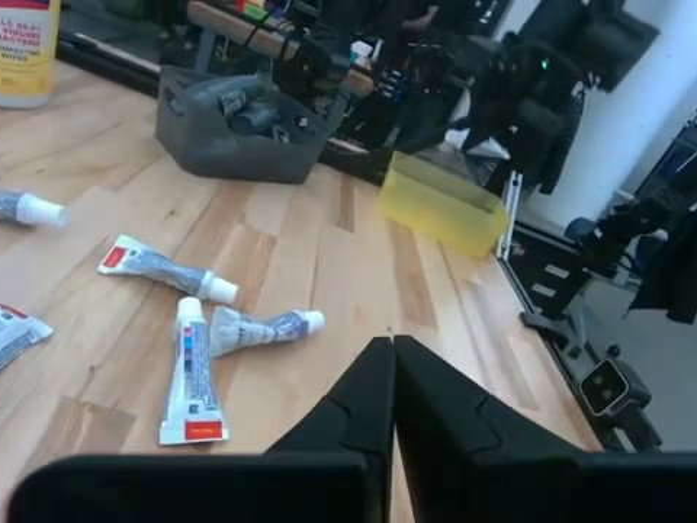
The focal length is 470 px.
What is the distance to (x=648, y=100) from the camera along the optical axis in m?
3.64

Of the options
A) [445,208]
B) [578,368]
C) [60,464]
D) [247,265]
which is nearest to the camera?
[60,464]

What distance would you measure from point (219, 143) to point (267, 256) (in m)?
0.17

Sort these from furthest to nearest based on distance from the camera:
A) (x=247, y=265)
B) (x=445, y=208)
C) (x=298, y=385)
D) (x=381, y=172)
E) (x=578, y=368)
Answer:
(x=381, y=172) > (x=445, y=208) > (x=578, y=368) > (x=247, y=265) > (x=298, y=385)

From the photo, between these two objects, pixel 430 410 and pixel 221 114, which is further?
pixel 221 114

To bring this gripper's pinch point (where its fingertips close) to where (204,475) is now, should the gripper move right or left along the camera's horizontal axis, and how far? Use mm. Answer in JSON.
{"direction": "left", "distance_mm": 22}

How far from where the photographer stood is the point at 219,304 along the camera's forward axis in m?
0.37

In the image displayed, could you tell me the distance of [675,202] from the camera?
0.78 m

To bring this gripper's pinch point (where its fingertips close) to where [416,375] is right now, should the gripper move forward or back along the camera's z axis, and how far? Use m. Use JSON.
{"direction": "back", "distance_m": 0.026}

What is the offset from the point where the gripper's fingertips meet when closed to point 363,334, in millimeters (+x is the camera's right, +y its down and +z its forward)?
(2, 44, 302)

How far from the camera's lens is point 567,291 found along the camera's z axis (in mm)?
871

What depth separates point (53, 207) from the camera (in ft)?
1.15

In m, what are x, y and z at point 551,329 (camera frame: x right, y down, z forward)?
(0.242, 0.081, 0.556)

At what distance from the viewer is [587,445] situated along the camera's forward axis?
400 mm

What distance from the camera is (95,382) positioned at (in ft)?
0.88

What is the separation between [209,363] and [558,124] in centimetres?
48.7

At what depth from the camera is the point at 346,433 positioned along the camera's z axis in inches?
2.43

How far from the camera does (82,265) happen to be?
1.132 ft

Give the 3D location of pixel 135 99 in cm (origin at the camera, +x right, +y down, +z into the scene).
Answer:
(-31.3, -23.8, 69.4)

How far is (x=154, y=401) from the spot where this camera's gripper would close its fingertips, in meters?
0.21

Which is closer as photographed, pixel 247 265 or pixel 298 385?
pixel 298 385

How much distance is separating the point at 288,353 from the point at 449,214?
0.39 meters

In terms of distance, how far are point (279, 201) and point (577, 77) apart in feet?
1.26

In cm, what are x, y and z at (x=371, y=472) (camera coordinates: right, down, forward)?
(0.2, 1.6, 3.5)

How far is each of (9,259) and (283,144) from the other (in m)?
0.35

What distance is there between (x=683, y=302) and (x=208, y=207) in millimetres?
2583

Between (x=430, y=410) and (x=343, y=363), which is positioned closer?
(x=430, y=410)
